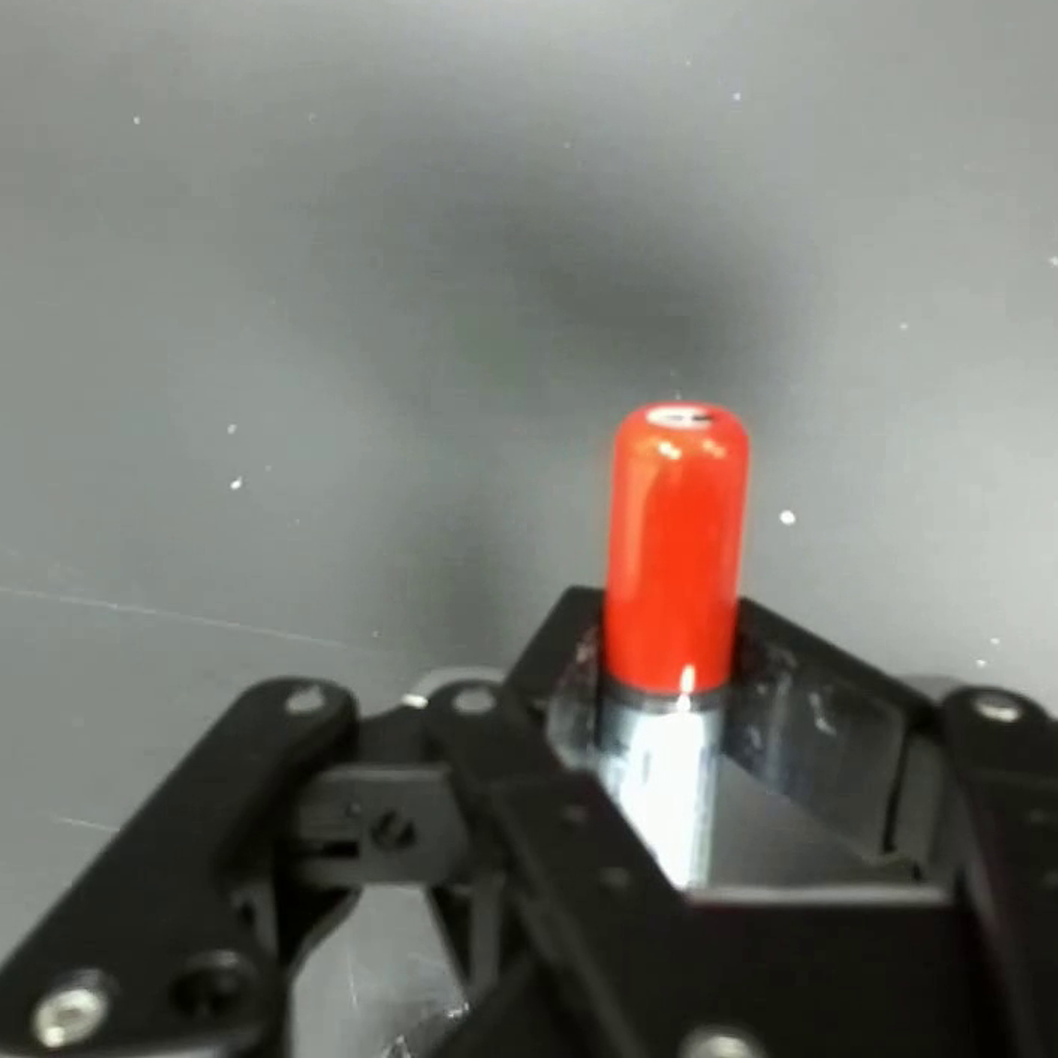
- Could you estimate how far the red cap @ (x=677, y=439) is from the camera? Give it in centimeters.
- 14.0 centimeters.
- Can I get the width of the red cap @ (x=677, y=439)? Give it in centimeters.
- Approximately 1.7 centimeters.
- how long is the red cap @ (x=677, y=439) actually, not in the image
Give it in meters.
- close to 0.039 meters
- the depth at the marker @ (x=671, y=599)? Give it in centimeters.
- The marker @ (x=671, y=599) sits about 14.5 centimeters away.
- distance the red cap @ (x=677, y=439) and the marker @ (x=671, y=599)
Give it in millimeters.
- Roughly 21 millimeters.
